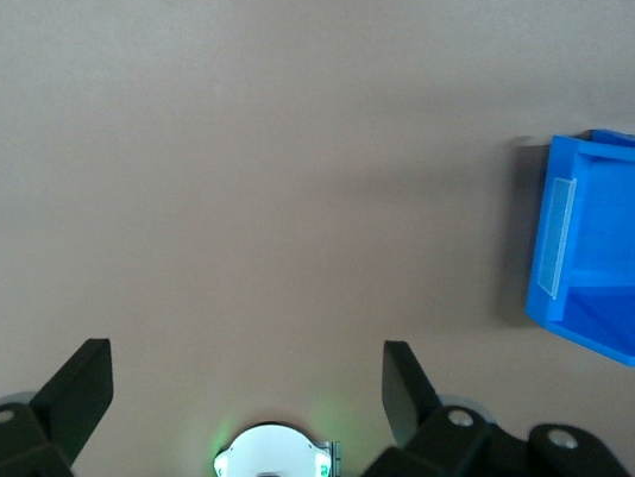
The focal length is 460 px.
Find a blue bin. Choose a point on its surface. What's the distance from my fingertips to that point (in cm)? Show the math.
Where the fingertips would meet: at (248, 370), depth ≈ 16.4 cm
Blue bin: at (591, 280), depth ≈ 62.9 cm
Forward = object depth - fingertip depth = 62.9 - 16.4 = 46.5 cm
Right of the fingertips ≈ 44.4 cm
Down from the fingertips ≈ 5.3 cm
Distance = √(forward² + right² + down²) = √(46.5² + 44.4² + 5.3²) = 64.5 cm
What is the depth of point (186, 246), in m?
0.65
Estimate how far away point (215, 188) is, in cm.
61.9
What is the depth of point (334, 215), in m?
0.62
